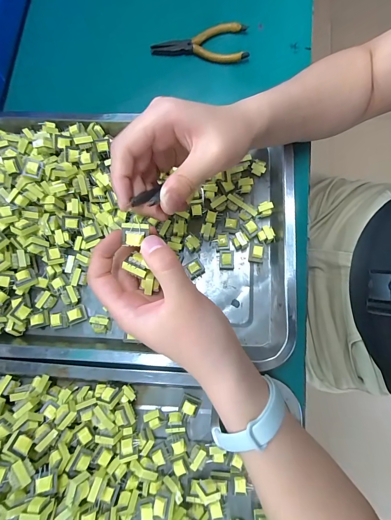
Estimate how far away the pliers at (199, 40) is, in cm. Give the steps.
Edge pixels: (151, 52), (247, 27)
Physical size across the view ≈ 13.5 cm
Apparent size = √((247 - 151)² + (52 - 27)²) = 99 px
Focal length ≈ 280 px
Distance from the camera = focal length × physical size / apparent size = 280 × 13.5 / 99 = 38.2 cm
